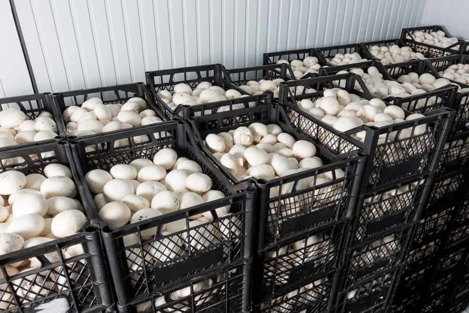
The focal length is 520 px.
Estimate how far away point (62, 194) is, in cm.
111.5
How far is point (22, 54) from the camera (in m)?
1.514
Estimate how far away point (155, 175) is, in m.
1.202
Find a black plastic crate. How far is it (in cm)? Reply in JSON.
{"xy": [291, 201], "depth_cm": 115.5}
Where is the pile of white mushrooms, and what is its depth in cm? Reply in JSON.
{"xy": [159, 200], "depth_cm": 109.6}
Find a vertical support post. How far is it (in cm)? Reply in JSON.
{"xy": [117, 268], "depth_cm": 94.9}
